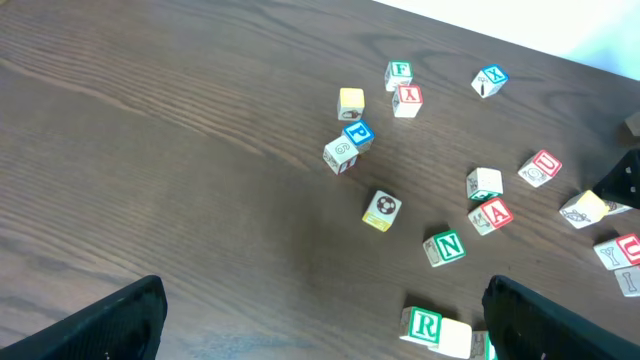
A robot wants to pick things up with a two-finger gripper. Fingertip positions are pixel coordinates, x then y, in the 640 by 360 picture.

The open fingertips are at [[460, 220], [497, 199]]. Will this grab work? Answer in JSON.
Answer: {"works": false, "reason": "blocked"}

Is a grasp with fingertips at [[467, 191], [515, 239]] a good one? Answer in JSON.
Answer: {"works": false, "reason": "blocked"}

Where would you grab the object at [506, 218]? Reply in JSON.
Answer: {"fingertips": [[459, 229], [512, 209]]}

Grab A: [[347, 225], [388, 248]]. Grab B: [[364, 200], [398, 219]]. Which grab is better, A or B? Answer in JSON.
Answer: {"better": "B", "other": "misses"}

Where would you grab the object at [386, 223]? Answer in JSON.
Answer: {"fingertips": [[359, 203], [399, 225]]}

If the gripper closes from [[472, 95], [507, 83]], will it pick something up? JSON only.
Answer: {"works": true}

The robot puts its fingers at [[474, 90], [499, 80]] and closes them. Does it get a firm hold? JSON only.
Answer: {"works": true}

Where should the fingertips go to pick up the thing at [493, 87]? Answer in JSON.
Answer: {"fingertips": [[465, 70], [509, 98]]}

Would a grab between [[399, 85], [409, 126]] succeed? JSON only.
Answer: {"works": false, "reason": "blocked"}

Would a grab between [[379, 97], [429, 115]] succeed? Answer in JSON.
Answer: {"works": true}

